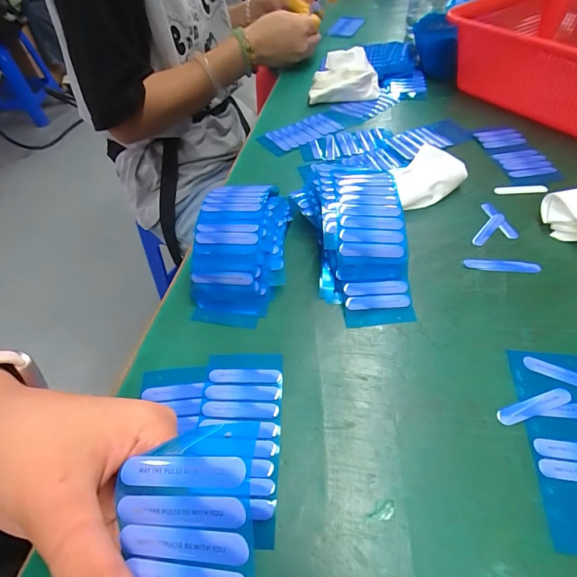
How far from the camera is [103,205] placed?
1.80 metres

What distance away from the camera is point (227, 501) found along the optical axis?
124 millimetres

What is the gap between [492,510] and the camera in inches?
8.14

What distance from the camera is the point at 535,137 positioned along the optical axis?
43.5cm

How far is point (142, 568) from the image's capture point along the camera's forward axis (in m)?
0.13

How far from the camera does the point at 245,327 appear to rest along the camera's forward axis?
0.966 ft

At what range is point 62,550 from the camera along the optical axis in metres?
0.12

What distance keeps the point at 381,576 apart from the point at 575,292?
25.7cm

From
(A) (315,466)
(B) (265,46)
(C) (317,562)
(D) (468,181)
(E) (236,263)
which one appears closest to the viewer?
(C) (317,562)

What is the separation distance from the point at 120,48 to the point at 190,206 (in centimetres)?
28.1

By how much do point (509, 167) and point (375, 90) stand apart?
23.3 cm

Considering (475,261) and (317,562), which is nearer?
(317,562)

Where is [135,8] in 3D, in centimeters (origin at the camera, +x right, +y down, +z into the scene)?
(-20.8, -38.1, 49.7)

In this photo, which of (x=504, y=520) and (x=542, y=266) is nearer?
(x=504, y=520)

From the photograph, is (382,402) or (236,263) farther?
(236,263)

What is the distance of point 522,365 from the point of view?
258 mm

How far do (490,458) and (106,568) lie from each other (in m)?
0.21

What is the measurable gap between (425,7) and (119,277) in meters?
1.89

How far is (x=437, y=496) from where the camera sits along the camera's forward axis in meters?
0.21

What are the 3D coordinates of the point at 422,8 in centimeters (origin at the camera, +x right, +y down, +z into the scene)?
(23.2, -48.7, 63.3)

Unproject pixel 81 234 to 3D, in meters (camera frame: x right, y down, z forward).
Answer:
(-1.080, -0.281, 1.904)

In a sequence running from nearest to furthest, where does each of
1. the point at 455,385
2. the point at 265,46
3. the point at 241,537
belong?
the point at 241,537 < the point at 455,385 < the point at 265,46

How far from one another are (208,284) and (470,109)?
0.43 metres
